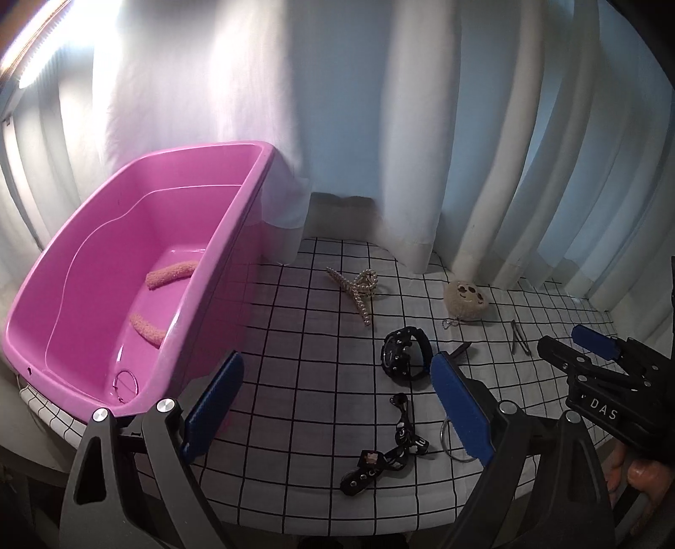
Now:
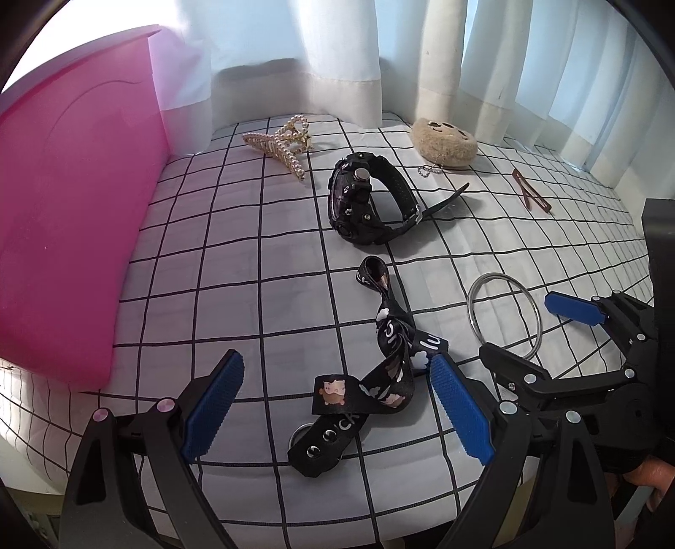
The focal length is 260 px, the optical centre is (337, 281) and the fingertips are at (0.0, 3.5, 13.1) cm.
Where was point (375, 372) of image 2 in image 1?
[391, 451]
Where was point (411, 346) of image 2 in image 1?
[410, 442]
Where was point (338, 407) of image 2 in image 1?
[372, 465]
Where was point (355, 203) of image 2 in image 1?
[399, 365]
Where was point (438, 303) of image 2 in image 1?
[429, 419]
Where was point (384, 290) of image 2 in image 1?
[404, 410]
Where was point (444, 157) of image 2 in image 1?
[461, 317]
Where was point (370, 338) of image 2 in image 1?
[392, 434]
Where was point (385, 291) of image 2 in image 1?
[404, 411]
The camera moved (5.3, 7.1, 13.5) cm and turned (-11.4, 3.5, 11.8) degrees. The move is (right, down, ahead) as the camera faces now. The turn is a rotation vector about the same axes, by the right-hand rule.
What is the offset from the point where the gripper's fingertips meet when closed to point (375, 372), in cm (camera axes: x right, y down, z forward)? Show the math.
Match in image 1: (391, 451)
Lens distortion: too large to triangulate
Estimated depth ≈ 12.7 cm
Right of the camera ≈ 1.9 cm
Down from the camera ≈ 4.6 cm
From the fingertips = (right, down, depth) - fingertips = (1.9, 4.6, 12.7) - (0.0, 3.5, 13.1) = (1.9, 1.1, -0.4) cm
Between the fingers? maybe
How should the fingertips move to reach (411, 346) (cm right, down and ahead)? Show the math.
Match in image 1: (410, 442)
Lens distortion: too large to triangulate
Estimated depth ≈ 12.9 cm
Right of the camera ≈ 3.9 cm
Down from the camera ≈ 3.3 cm
From the fingertips = (right, down, depth) - fingertips = (3.9, 3.3, 12.9) - (0.0, 3.5, 13.1) = (3.9, -0.2, -0.2) cm
Between the fingers? maybe
